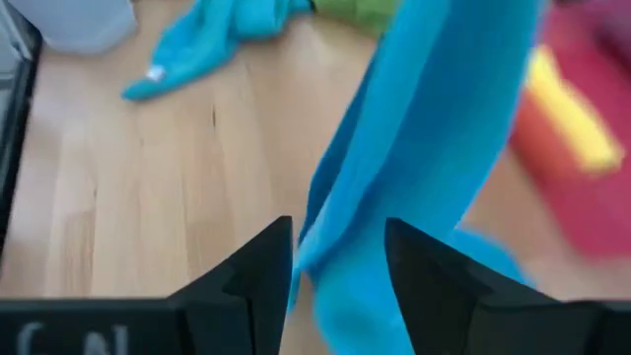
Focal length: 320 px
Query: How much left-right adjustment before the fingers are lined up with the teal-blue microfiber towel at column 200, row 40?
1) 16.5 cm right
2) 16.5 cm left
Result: 2
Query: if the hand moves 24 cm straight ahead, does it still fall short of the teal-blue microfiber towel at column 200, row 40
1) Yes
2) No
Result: 1
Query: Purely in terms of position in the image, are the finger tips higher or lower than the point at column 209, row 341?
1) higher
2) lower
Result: 1
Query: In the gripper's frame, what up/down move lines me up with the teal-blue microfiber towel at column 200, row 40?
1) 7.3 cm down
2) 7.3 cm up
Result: 2
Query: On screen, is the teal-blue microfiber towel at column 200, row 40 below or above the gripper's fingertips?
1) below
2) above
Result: 2
